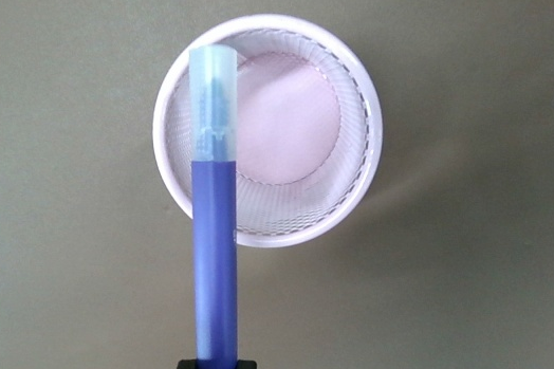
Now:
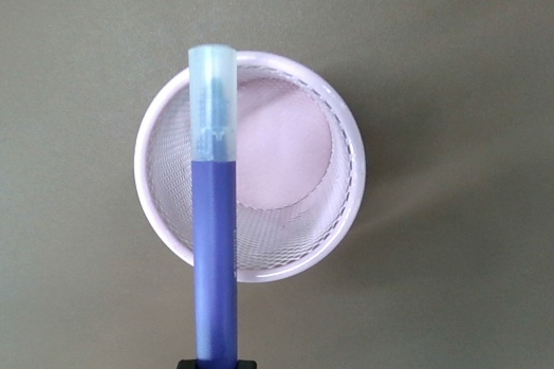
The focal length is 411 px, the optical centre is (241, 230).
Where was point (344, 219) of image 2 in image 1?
[360, 183]
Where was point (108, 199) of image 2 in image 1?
[116, 176]
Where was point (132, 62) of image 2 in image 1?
[141, 37]
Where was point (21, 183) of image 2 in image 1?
[28, 161]
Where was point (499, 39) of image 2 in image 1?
[506, 11]
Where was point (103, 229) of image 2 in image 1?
[111, 207]
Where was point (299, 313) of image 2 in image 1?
[307, 288]
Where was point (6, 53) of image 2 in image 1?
[13, 28]
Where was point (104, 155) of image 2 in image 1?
[112, 132]
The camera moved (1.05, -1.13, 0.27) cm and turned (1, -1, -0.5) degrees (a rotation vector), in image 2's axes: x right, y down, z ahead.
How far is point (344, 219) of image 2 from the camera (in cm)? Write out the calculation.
Same point in image 1: (360, 183)
Lens distortion: small
Corrected for the turn = (360, 183) rotated by (-1, 1, 0.5) degrees = (368, 191)
Disparity in y = 191 − 219 = -28 px
Pixels from centre = 191 − 230 = -39 px
Depth = (focal length × move down − pixels from centre × move ahead) ÷ disparity = (411 × (-1.13) − (-39) × 0.27) ÷ (-28) = (-464.43 − (-10.53)) ÷ (-28) = -453.9 ÷ (-28) = 16.2 cm
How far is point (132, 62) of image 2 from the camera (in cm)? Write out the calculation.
Same point in image 1: (141, 37)
Lens distortion: small
Corrected for the turn = (141, 37) rotated by (-1, 1, 0.5) degrees = (151, 46)
Disparity in x = 151 − 132 = 19 px
Pixels from centre = 151 − 241 = -90 px
Depth = (focal length × move right − pixels from centre × move ahead) ÷ disparity = (411 × 1.05 − (-90) × 0.27) ÷ 19 = (431.55 − (-24.3)) ÷ 19 = 455.85 ÷ 19 = 24.0 cm
